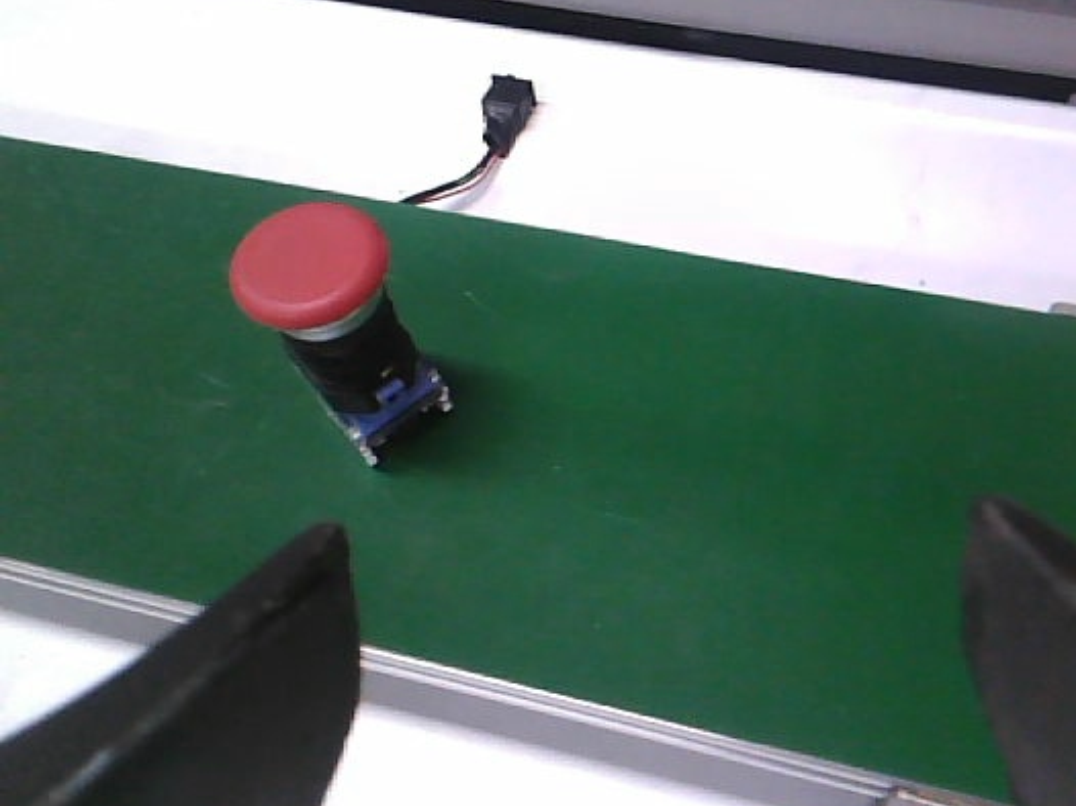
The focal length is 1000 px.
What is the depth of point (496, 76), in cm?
47.1
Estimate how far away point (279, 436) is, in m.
0.304
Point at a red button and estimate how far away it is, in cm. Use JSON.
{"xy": [311, 264], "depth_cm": 22.3}
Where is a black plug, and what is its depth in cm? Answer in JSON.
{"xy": [512, 97], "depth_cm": 46.3}
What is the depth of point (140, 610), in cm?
28.1
